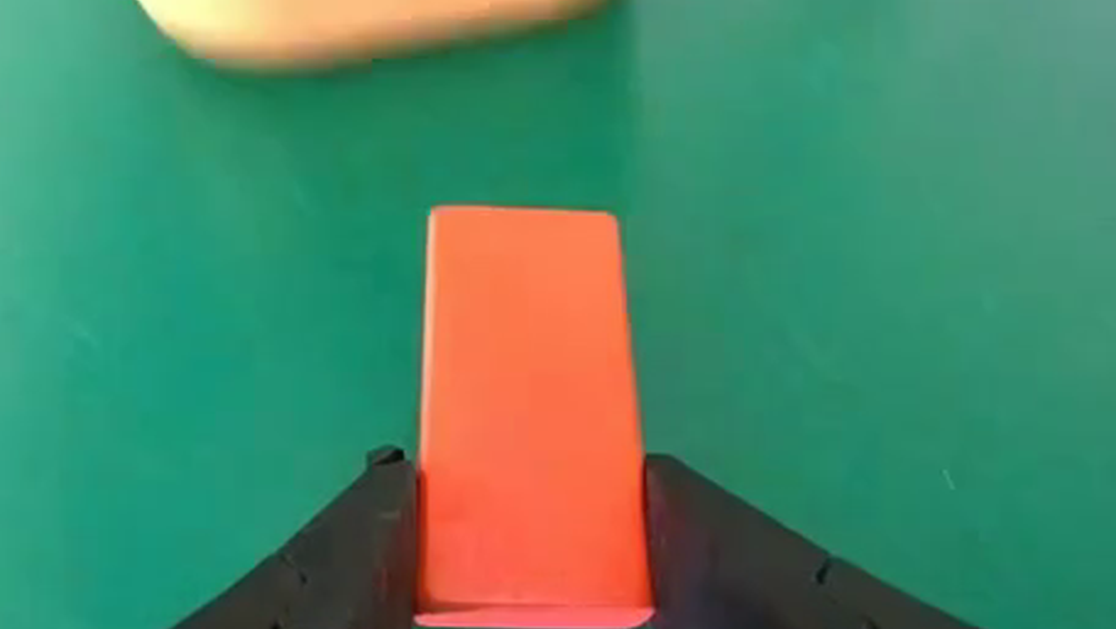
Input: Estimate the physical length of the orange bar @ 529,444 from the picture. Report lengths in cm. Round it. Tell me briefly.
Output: around 6 centimeters
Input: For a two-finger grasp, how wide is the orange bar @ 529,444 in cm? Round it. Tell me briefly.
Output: About 3 centimeters across.
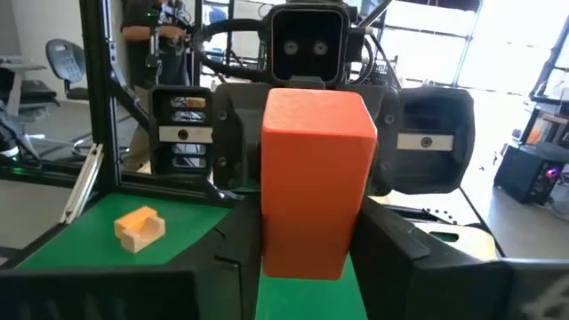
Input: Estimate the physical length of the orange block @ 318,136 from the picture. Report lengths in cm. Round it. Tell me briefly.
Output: around 6 centimeters
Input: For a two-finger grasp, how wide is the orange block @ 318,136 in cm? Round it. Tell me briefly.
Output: About 3 centimeters across.
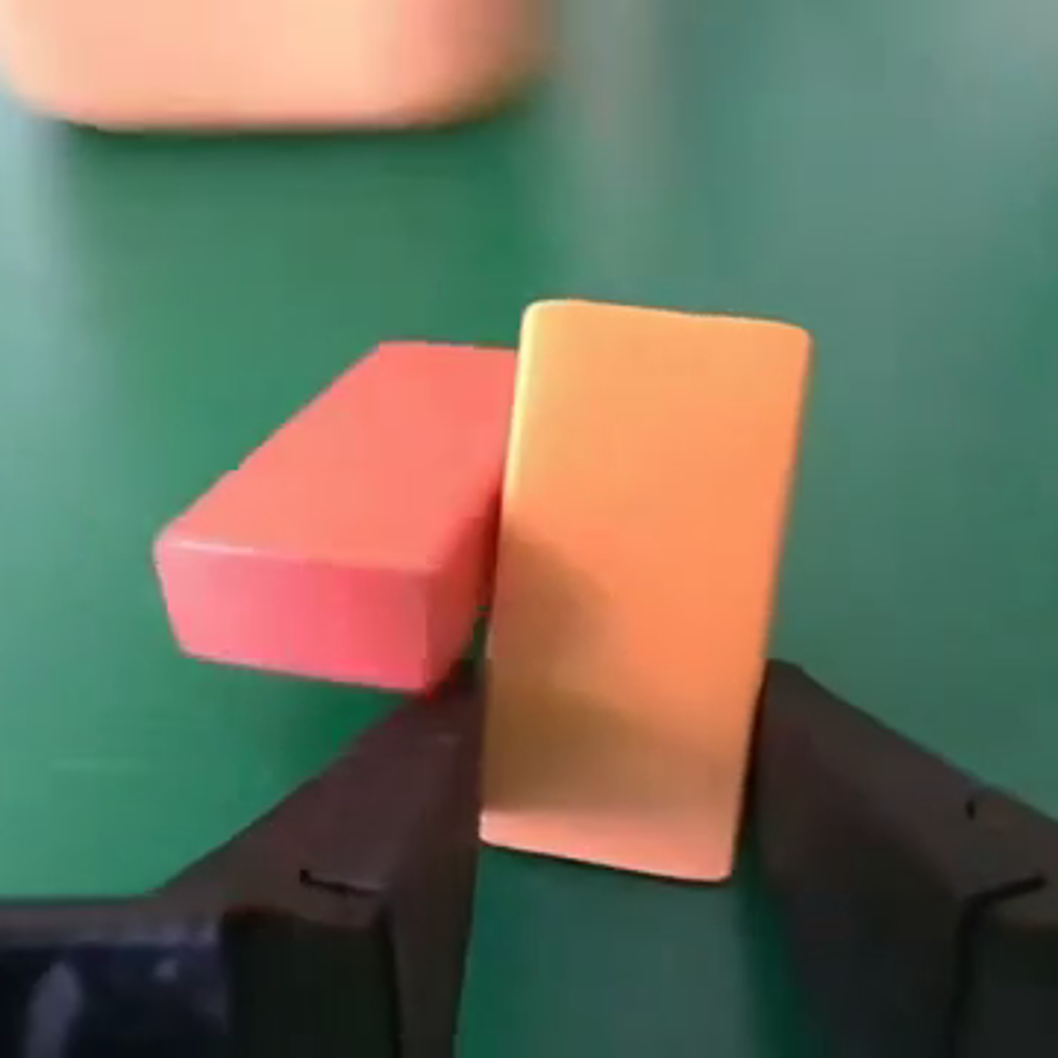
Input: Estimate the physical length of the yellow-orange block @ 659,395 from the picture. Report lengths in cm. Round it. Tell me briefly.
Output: around 6 centimeters
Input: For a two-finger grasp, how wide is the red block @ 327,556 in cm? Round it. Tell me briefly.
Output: About 3 centimeters across.
